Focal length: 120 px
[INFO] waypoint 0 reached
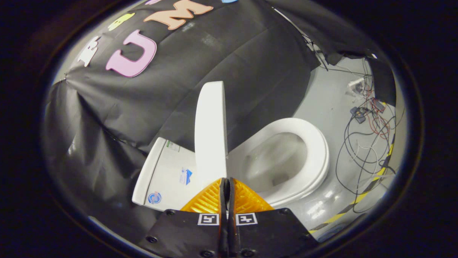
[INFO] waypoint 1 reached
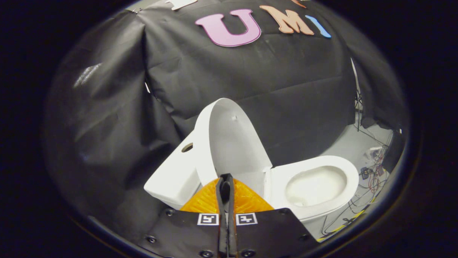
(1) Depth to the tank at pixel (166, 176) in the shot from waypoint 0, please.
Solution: about 36.1 centimeters
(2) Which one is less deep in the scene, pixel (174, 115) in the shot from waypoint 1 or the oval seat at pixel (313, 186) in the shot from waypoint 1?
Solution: the oval seat at pixel (313, 186) in the shot from waypoint 1
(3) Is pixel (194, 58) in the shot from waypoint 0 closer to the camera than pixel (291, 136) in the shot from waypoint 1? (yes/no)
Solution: yes
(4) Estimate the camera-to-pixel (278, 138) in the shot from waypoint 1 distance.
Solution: about 71.1 centimeters
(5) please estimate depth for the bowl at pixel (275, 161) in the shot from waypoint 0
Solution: about 49.0 centimeters
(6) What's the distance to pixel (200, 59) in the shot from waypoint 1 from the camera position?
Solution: about 50.2 centimeters
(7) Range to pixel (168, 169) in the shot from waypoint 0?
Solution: about 38.9 centimeters
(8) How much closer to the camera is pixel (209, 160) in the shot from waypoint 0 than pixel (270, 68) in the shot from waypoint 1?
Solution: 38.7 centimeters
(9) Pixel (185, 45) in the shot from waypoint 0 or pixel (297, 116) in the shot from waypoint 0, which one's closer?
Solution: pixel (185, 45) in the shot from waypoint 0
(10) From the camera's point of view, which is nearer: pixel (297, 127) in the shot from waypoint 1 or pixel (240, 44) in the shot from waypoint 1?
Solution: pixel (240, 44) in the shot from waypoint 1
